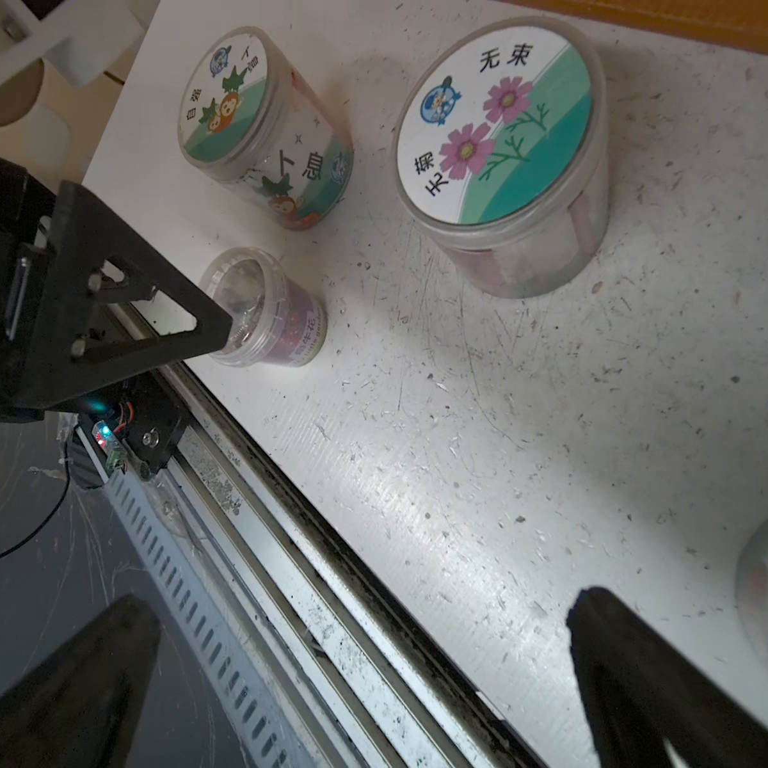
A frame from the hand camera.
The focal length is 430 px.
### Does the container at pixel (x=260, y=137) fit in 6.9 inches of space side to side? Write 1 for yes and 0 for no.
1

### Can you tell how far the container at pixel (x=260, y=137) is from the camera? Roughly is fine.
10 inches

